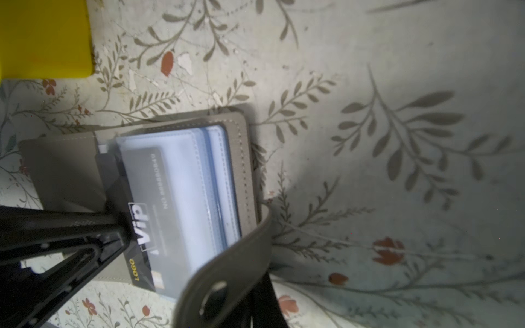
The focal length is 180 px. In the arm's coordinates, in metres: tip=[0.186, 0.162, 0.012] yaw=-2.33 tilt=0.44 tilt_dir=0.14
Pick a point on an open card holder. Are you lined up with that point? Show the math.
Open card holder: at (65, 167)
Where the gripper would land: (254, 258)
Gap right in the image ≈ -0.129 m
Gap up in the image ≈ 0.040 m
Image right, in the arm's axes = (cos(yaw), sin(yaw)) = (cos(-2.33), sin(-2.33)) = (-0.688, -0.725)
Image up, in the arm's axes = (-sin(yaw), cos(yaw)) = (0.725, -0.688)
Move = gap right × image right + gap up × image up = -0.129 × (-0.688, -0.725) + 0.040 × (0.725, -0.688) = (0.118, 0.066) m
Target = tip + move = (0.186, 0.162) + (0.118, 0.066) = (0.304, 0.228) m
Length of the move = √(0.118² + 0.066²) = 0.135 m
Lined up (within 0.02 m)? 0.135 ≥ 0.02, so no
